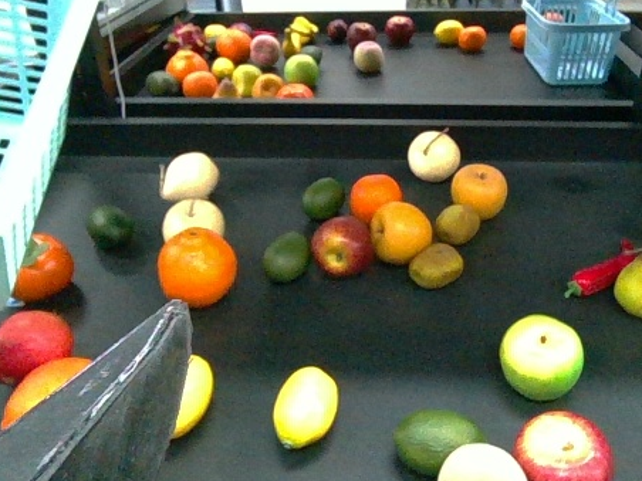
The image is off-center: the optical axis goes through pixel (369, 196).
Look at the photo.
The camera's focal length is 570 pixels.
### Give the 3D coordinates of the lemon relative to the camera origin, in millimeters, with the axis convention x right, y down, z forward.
[-59, 197, 530]

